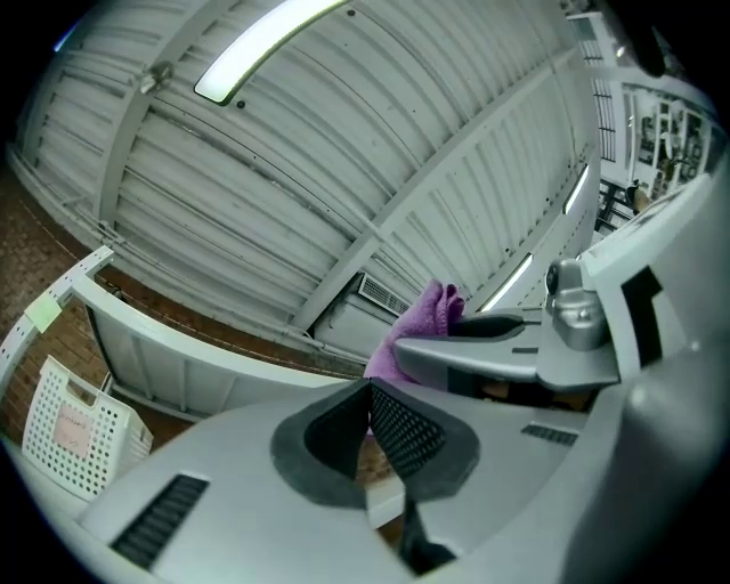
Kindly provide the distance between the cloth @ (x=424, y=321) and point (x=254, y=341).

I'd say 1.360m.

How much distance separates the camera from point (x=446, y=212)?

The depth is 1.430m.

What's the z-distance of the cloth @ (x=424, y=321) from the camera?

About 0.127m.

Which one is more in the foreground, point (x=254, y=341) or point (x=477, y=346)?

That's point (x=477, y=346).

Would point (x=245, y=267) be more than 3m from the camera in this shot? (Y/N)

N.

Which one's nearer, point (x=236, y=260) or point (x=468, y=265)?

Pretty sure it's point (x=236, y=260).

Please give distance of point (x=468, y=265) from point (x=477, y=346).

2.217m or so.

